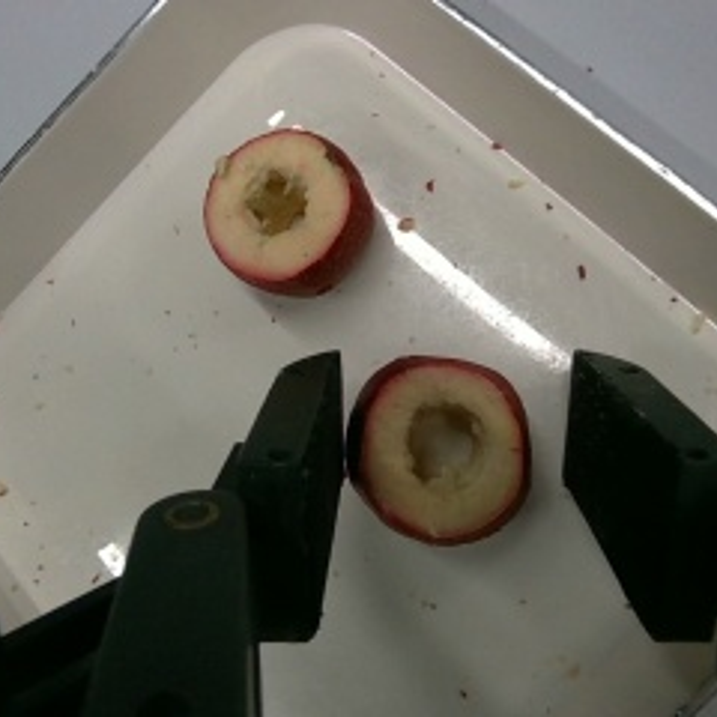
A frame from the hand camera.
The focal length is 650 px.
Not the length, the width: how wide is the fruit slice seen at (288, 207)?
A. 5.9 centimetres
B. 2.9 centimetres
B
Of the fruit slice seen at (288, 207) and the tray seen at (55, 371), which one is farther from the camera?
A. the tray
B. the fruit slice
A
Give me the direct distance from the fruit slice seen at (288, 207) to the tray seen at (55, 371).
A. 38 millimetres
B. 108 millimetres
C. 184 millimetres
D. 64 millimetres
D
